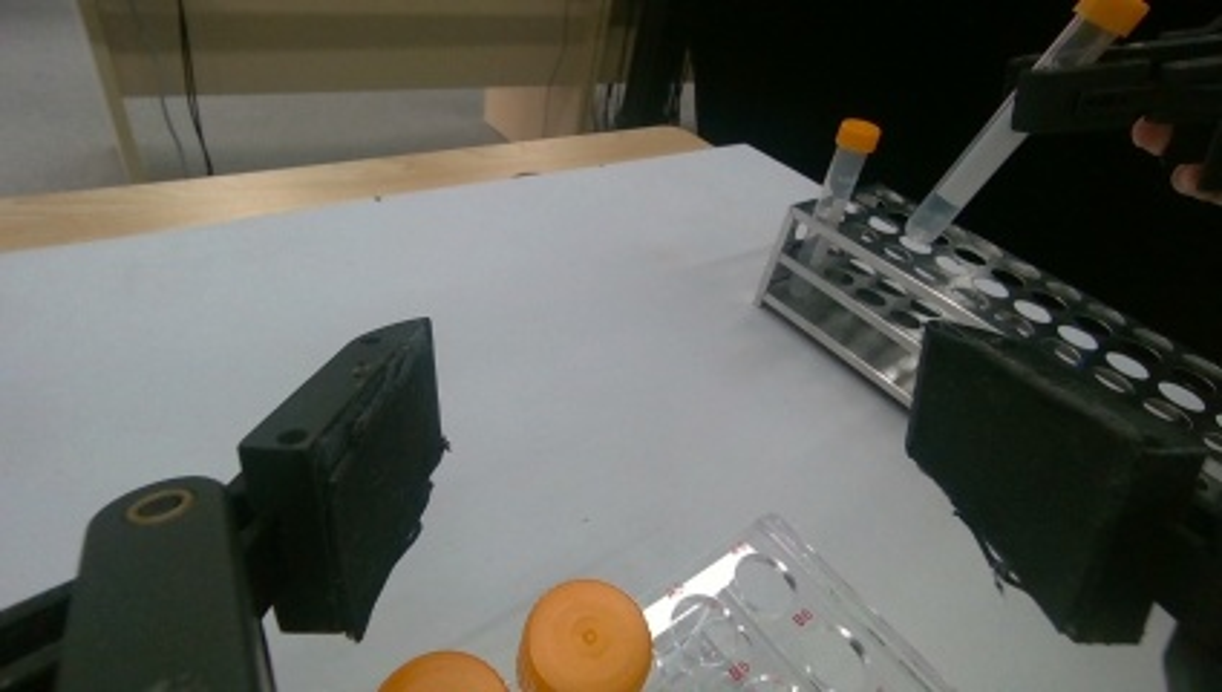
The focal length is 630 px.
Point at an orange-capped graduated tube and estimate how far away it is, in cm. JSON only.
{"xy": [586, 647], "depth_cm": 9.6}
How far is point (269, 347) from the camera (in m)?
0.303
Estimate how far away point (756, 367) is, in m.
0.364
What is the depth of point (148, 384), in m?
0.272
